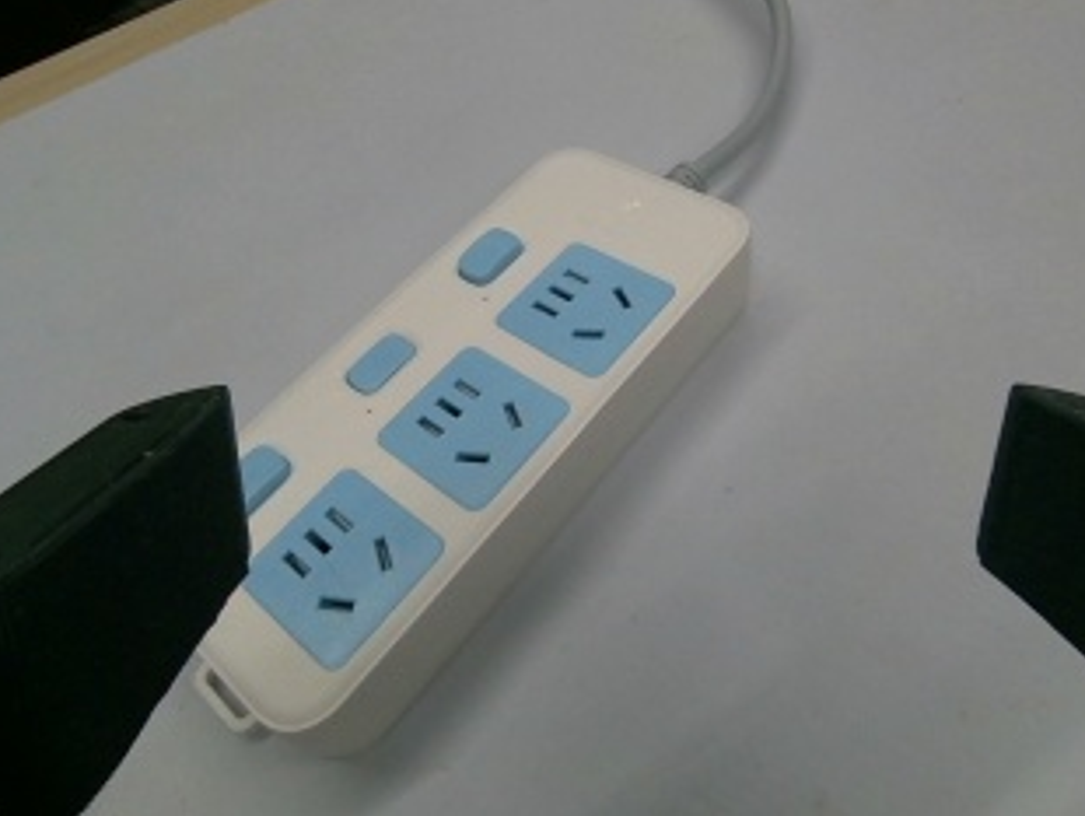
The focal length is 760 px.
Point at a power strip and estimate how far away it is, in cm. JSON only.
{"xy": [435, 446], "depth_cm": 17.3}
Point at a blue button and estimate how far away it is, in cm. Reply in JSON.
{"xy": [488, 257], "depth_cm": 20.1}
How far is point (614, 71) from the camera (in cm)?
29.1
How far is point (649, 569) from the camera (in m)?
0.18
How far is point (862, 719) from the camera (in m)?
0.15
